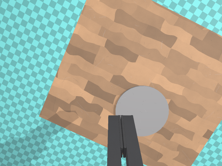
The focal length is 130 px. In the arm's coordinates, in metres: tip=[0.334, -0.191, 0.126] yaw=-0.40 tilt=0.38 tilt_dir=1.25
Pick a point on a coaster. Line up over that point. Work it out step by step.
Coaster: pixel (144, 109)
Where the gripper would land: (118, 98)
Error right in the image ≈ 0.047 m
Error up in the image ≈ -0.018 m
Image right, in the arm's axes = (cos(yaw), sin(yaw)) = (cos(-0.40), sin(-0.40)) = (0.921, -0.389)
Image up, in the arm's axes = (-sin(yaw), cos(yaw)) = (0.389, 0.921)
Move = error right × image right + error up × image up = 0.047 × (0.921, -0.389) + (-0.018) × (0.389, 0.921) = (0.036, -0.035) m
Target = tip + move = (0.334, -0.191) + (0.036, -0.035) = (0.370, -0.226) m
Distance to move = √(0.036² + (-0.035)²) = 0.050 m
Lined up before the move (within 0.02 m)? 0.050 ≥ 0.02, so no
